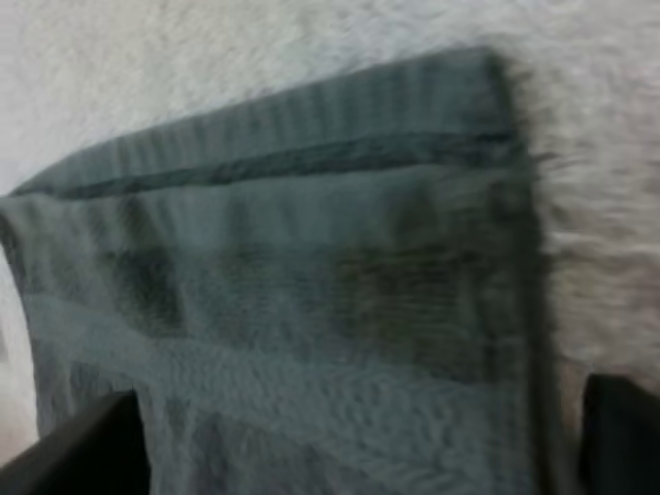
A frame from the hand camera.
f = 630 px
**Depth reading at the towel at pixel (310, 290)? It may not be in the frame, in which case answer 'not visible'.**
The camera is 13.8 cm from the towel at pixel (310, 290).

